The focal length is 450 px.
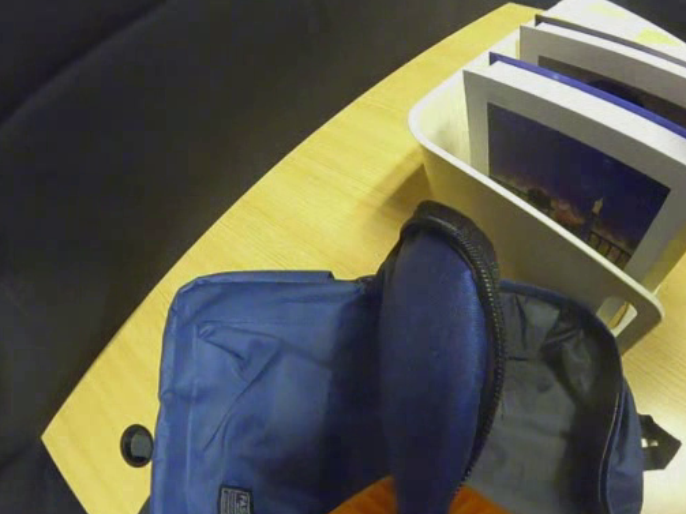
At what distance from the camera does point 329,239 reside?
51.9 cm

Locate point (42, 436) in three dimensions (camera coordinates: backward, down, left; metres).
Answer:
(-0.474, 0.273, 0.451)

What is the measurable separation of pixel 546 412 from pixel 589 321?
10.1 centimetres

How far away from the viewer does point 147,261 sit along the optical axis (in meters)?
0.491

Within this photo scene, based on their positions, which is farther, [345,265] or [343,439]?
[345,265]

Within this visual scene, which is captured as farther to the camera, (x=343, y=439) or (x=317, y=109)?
(x=317, y=109)

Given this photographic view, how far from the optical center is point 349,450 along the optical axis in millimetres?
307

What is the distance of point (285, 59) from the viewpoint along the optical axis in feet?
1.437

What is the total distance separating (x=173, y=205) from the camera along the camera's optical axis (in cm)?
46.9

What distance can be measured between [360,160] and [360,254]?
0.157 meters

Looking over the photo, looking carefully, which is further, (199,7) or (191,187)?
(191,187)

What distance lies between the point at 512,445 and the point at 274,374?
21.6 centimetres

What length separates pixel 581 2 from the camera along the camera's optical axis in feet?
1.230

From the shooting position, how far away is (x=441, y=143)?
368 millimetres

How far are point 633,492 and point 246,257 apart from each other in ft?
1.664

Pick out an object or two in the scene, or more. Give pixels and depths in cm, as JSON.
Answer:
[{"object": "blue cloth schoolbag", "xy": [270, 417], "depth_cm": 32.9}, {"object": "cream plastic bookshelf", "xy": [516, 227], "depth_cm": 32.4}]

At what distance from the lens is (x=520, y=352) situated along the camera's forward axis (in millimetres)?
352

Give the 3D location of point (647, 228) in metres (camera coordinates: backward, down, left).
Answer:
(-0.239, -0.027, -0.199)
